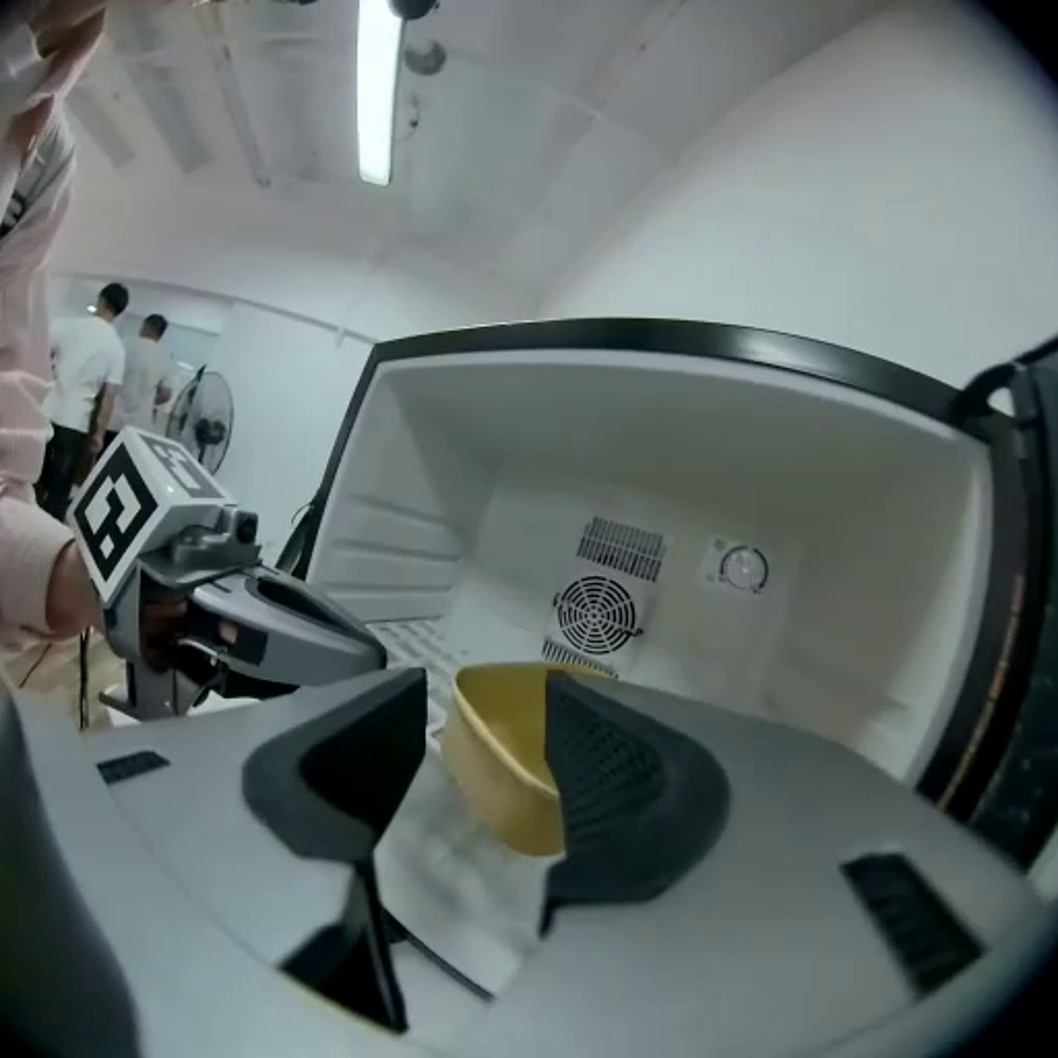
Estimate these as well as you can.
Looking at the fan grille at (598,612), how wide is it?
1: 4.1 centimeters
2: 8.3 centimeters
2
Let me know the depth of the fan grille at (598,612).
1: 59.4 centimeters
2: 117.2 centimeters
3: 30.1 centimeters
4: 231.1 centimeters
3
